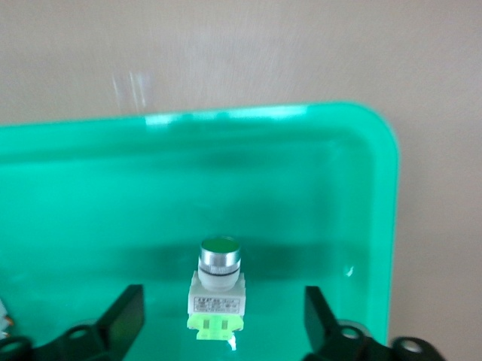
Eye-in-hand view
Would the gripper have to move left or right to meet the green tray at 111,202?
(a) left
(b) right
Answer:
(a)
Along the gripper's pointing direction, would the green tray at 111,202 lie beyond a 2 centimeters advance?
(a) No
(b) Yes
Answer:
(b)
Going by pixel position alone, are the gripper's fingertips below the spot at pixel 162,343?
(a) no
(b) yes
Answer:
(a)
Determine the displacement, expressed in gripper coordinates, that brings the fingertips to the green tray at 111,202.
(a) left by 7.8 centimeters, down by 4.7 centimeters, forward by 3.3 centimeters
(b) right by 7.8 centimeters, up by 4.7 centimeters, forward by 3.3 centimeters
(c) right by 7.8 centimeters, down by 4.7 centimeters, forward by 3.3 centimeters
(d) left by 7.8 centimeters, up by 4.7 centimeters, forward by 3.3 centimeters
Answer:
(d)
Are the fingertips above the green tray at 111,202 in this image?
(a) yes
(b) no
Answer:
(b)
